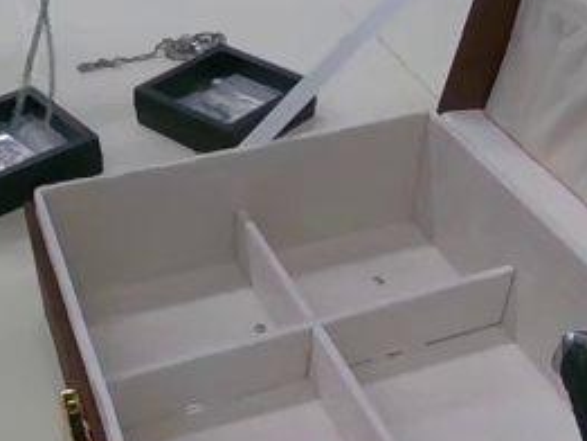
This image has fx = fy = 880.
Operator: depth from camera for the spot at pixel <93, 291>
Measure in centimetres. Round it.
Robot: 34 cm
